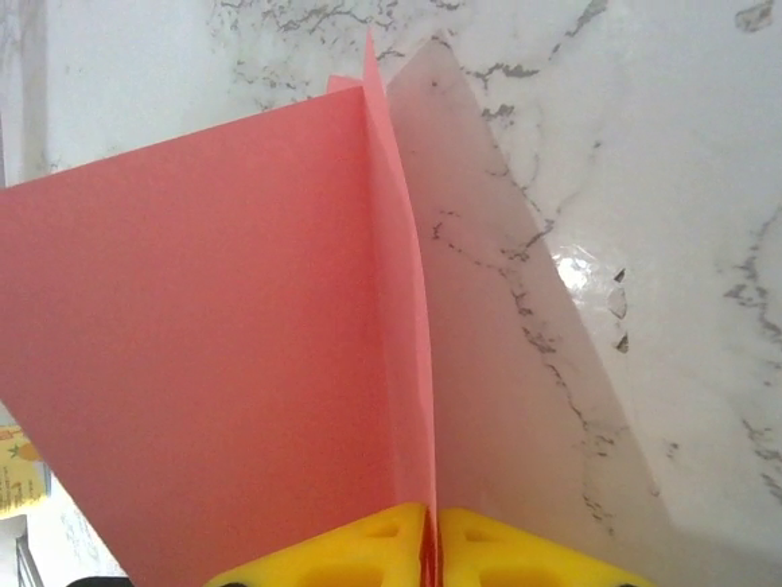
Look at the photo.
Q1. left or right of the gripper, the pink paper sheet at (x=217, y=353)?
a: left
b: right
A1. a

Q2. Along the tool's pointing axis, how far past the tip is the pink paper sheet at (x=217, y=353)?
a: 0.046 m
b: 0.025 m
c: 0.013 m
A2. c

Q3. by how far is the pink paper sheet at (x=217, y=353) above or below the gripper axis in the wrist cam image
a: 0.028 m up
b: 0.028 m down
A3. a

